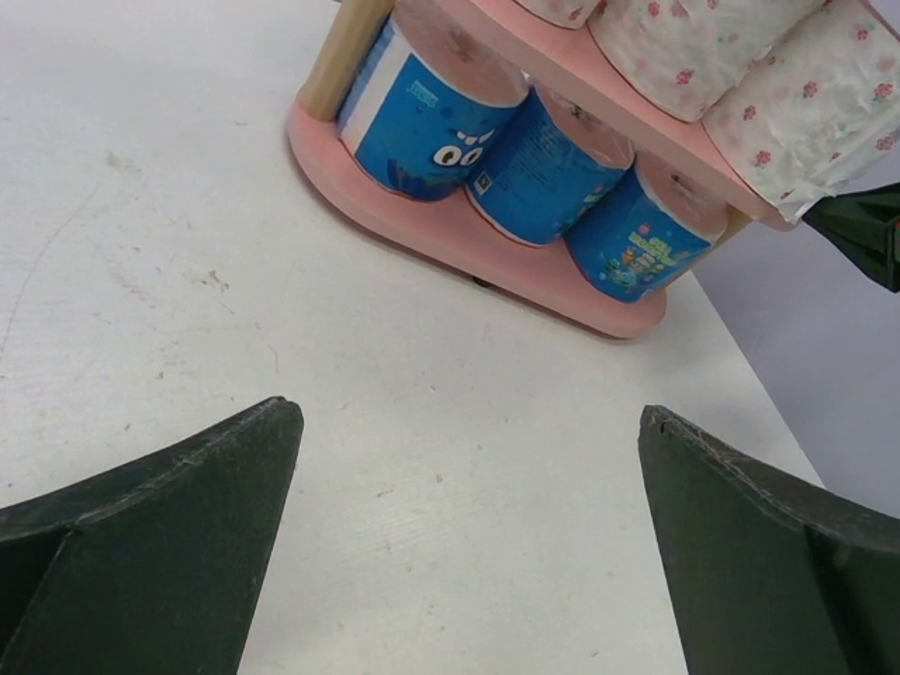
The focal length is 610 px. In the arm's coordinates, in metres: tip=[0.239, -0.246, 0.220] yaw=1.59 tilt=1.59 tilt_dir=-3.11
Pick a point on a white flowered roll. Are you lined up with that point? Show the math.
White flowered roll: pixel (840, 92)
Where the gripper would land if lowered vertically: (225, 619)
Error right in the image ≈ 0.213 m
Error up in the image ≈ 0.277 m
Image right, in the arm's axes = (cos(yaw), sin(yaw)) = (cos(1.59), sin(1.59)) = (-0.019, 1.000)
Image up, in the arm's axes = (-sin(yaw), cos(yaw)) = (-1.000, -0.019)
Move = error right × image right + error up × image up = 0.213 × (-0.019, 1.000) + 0.277 × (-1.000, -0.019) = (-0.281, 0.208) m
New position = tip + move = (0.239, -0.246) + (-0.281, 0.208) = (-0.042, -0.038) m
Distance to move = √((-0.281)² + 0.208²) = 0.350 m
Lined up (within 0.02 m)? 0.350 ≥ 0.02, so no
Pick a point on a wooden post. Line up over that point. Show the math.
Wooden post: pixel (343, 62)
Where the gripper would land if lowered vertically: (225, 619)
Error right in the image ≈ -0.042 m (measured in the arm's xy plane; from this camera angle, the point appears right of the landing spot)
Error up in the image ≈ 0.343 m
Image right, in the arm's axes = (cos(yaw), sin(yaw)) = (cos(1.59), sin(1.59)) = (-0.019, 1.000)
Image up, in the arm's axes = (-sin(yaw), cos(yaw)) = (-1.000, -0.019)
Move = error right × image right + error up × image up = -0.042 × (-0.019, 1.000) + 0.343 × (-1.000, -0.019) = (-0.342, -0.049) m
New position = tip + move = (0.239, -0.246) + (-0.342, -0.049) = (-0.103, -0.295) m
Distance to move = √((-0.342)² + (-0.049)²) = 0.345 m
Lined up before moving (within 0.02 m)? 0.345 ≥ 0.02, so no
